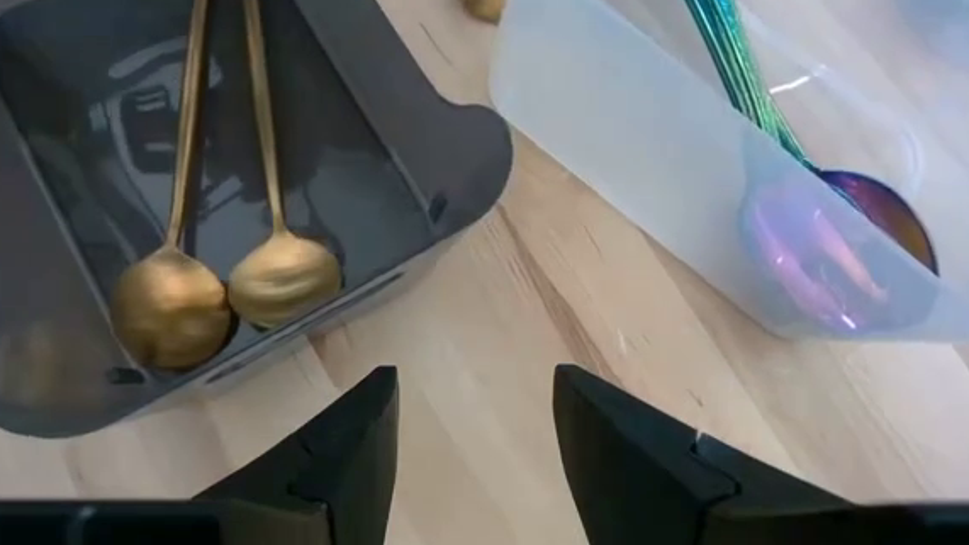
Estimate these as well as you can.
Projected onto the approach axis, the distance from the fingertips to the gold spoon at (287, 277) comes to 7.7 cm.
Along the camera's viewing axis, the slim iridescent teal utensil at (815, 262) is 18.6 cm out.
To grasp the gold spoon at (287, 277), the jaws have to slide left.
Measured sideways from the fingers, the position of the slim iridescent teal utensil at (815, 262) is 12.0 cm right.
